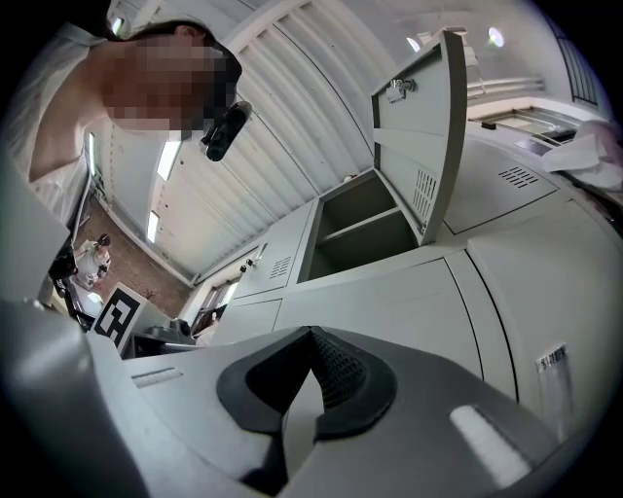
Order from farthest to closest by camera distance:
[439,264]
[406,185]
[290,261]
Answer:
[290,261]
[406,185]
[439,264]

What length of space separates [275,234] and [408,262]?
0.522 m

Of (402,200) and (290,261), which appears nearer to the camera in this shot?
(402,200)

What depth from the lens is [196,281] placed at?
9.340 ft

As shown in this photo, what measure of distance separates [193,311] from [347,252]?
10.283 feet

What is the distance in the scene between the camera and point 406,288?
16.0 centimetres

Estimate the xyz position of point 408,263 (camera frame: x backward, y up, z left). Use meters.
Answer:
(-0.180, -0.017, -0.131)

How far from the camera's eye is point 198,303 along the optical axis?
7.660 ft

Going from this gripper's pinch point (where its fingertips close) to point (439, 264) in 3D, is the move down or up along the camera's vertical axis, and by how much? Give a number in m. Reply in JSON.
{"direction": "up", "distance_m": 0.036}

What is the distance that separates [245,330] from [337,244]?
347mm

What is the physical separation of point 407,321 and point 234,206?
2225 millimetres

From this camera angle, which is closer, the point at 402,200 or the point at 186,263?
the point at 402,200

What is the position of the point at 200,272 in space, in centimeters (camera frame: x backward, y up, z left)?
(-291.9, -52.1, 262.6)

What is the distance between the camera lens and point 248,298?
38.3cm

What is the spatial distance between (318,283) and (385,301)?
0.125 m

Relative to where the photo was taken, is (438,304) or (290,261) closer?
(438,304)

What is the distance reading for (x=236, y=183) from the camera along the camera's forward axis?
1.645 meters

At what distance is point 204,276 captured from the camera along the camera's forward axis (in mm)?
2765

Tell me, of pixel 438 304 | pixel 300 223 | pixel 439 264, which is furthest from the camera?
pixel 300 223

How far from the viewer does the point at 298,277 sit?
31.6 centimetres

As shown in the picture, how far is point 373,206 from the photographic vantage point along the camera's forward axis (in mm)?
568

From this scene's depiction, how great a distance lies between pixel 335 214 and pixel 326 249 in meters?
0.219

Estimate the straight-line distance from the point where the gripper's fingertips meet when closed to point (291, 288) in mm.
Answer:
199

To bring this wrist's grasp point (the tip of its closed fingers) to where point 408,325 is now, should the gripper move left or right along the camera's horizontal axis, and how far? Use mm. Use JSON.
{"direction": "right", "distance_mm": 108}

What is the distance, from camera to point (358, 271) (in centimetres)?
22.5

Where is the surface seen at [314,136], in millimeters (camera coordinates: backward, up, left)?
(-1243, 1129, -20)

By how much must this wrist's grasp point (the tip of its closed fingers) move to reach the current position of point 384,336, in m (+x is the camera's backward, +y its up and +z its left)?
(-0.030, -0.040, -0.085)
